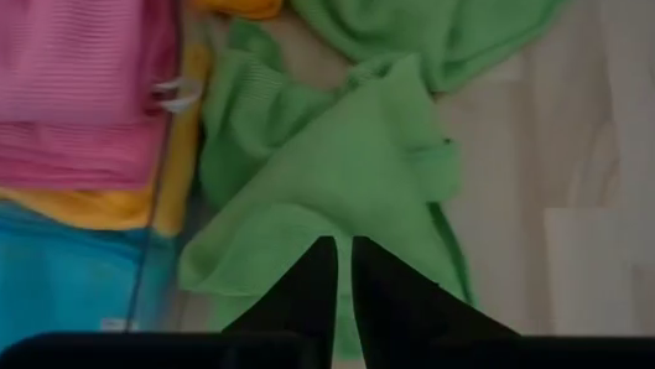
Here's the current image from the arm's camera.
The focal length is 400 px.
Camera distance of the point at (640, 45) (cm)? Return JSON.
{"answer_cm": 25.0}
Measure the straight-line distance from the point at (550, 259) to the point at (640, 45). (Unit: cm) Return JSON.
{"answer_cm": 14.4}
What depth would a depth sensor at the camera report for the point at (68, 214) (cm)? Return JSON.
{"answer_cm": 19.4}
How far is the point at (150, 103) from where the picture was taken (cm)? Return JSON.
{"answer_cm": 14.6}
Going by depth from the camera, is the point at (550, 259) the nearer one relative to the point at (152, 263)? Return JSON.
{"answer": false}
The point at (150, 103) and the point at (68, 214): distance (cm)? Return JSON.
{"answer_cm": 9.2}
